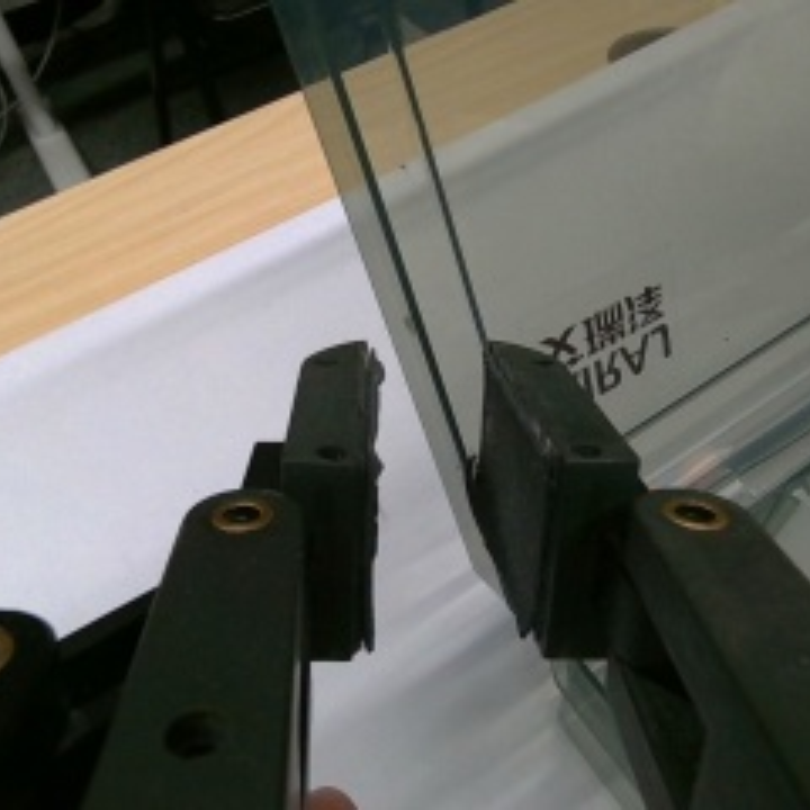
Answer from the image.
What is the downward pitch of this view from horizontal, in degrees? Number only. 54
